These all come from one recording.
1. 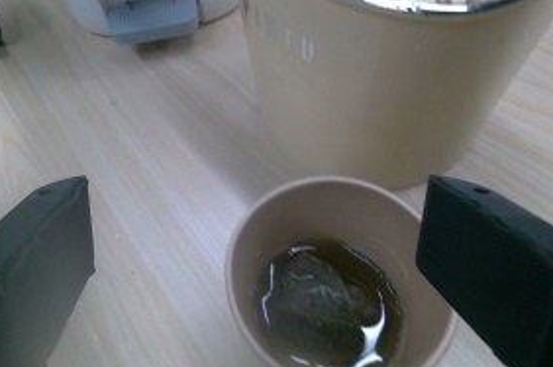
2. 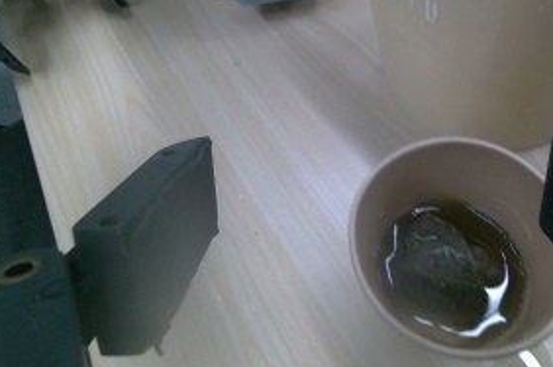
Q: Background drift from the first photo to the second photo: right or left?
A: right
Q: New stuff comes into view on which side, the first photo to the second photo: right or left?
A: left
